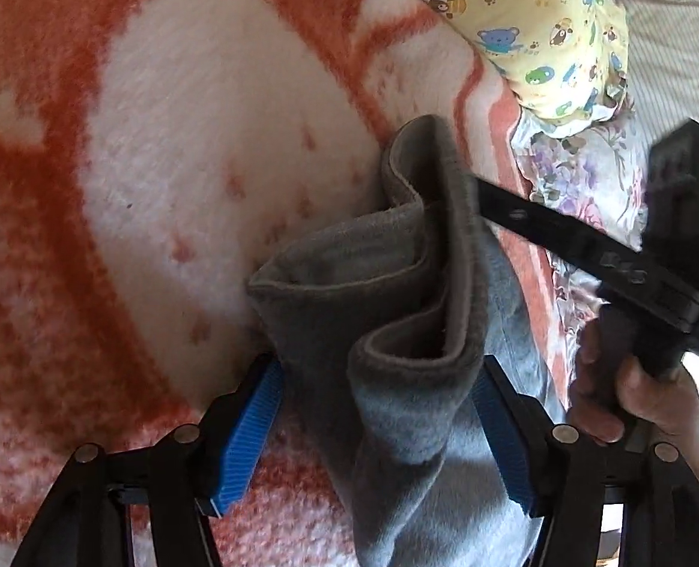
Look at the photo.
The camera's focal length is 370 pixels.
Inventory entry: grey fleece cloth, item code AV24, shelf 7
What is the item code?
The item code is AV24.

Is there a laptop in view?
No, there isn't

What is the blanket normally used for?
Keeping warm

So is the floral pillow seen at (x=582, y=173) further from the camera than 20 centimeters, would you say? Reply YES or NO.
YES

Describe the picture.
A gripper with blue pads is around a folded grey cloth on a red-and-white blanket, with a hand holding a black device at the right and patterned bedding behind.

